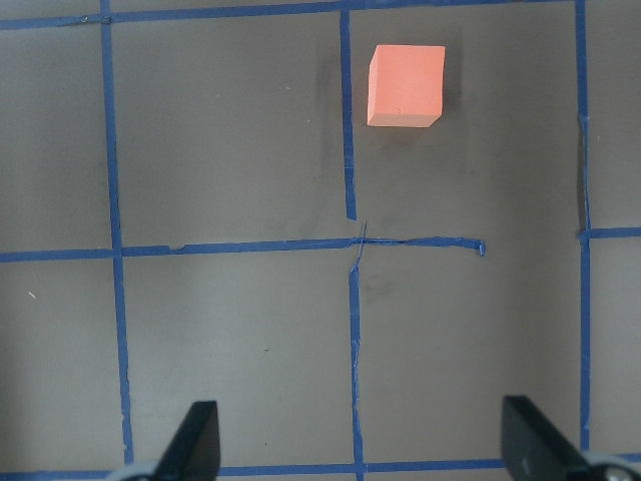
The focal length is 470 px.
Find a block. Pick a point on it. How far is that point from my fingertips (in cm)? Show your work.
Where the fingertips would meet: pixel (357, 409), depth ~ 16.0 cm
Block: pixel (406, 72), depth ~ 41.0 cm
Ahead = object depth - fingertip depth = 41.0 - 16.0 = 25.0 cm
Right of the fingertips ~ 6.2 cm
Down from the fingertips ~ -20.7 cm
Distance = sqrt(ahead**2 + right**2 + down**2) = sqrt(25.0**2 + 6.2**2 + (-20.7)**2) = 33.0 cm
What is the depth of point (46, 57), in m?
0.47
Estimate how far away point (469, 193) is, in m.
0.47
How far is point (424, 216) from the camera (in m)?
0.47
